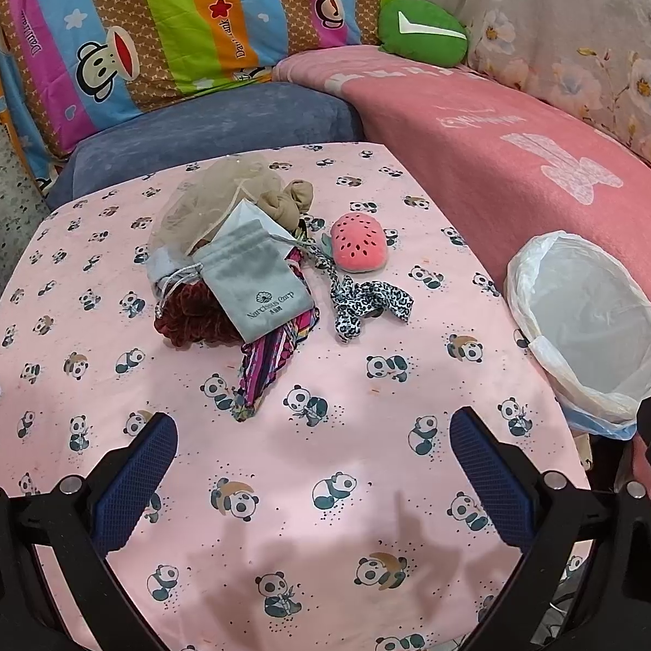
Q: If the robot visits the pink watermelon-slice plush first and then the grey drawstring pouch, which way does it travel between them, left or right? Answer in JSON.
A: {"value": "left"}
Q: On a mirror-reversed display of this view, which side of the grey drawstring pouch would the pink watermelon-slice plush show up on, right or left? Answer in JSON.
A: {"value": "left"}
